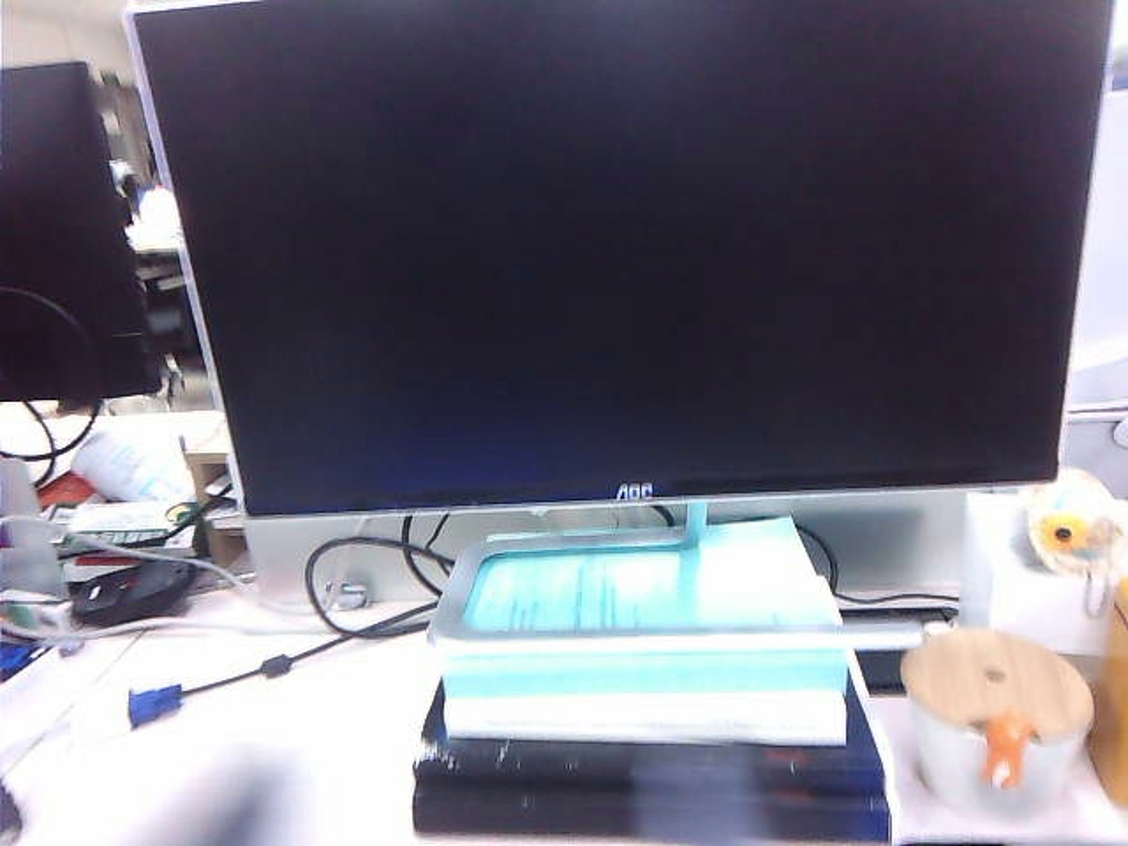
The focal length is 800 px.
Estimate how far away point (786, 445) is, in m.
0.510
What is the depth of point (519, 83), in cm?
44.0
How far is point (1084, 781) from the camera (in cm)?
50.5
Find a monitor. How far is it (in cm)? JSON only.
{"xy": [617, 249], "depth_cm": 47.1}
